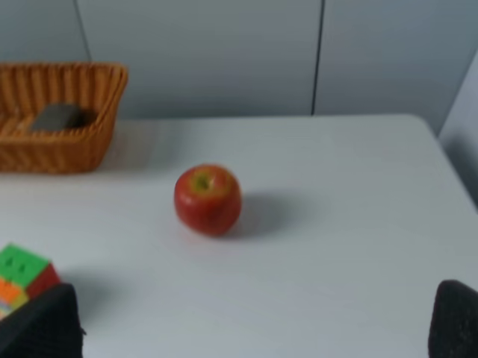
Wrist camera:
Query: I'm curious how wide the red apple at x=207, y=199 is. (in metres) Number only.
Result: 0.074
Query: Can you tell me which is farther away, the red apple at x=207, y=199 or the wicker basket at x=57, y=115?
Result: wicker basket
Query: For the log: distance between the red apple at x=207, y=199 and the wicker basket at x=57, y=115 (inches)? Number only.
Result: 12.2
